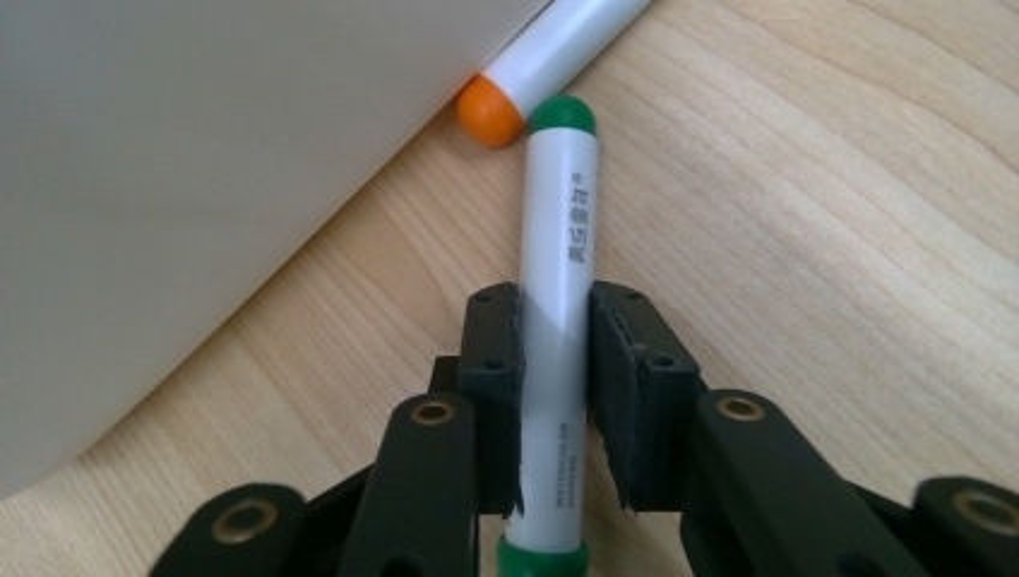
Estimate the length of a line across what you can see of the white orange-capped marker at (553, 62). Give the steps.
Actual size: about 1.4 cm
Edges: (523, 32), (571, 79)
Size in the image = sqrt((571 - 523)^2 + (79 - 32)^2) = 67 px
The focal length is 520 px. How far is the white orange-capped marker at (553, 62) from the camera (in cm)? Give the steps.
Depth = focal length * actual size / size in the image = 520 * 1.4 / 67 = 10.9 cm
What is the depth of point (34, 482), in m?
0.111
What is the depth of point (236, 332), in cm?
12.2
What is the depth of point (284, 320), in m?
0.121
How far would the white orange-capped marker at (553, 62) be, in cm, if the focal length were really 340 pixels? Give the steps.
Depth = focal length * actual size / size in the image = 340 * 1.4 / 67 = 7.1 cm
